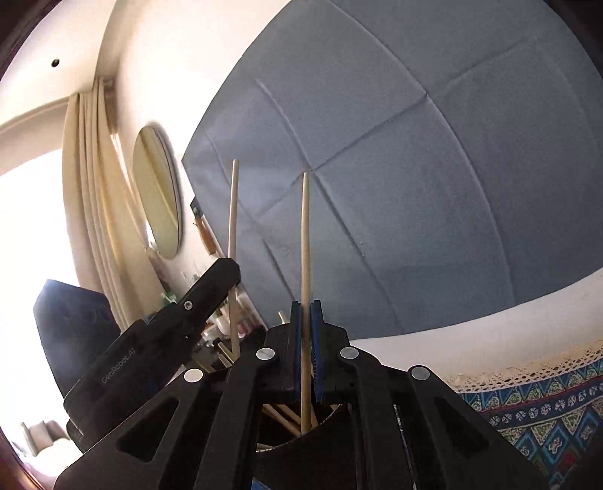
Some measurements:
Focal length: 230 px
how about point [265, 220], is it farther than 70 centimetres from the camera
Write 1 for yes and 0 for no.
0
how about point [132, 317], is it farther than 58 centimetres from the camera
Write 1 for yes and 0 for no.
1
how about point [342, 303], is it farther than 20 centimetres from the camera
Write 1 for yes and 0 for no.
1
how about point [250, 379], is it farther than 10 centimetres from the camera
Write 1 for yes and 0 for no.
0
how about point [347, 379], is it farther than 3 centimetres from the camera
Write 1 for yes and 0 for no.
1
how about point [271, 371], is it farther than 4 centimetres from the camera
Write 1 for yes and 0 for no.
1
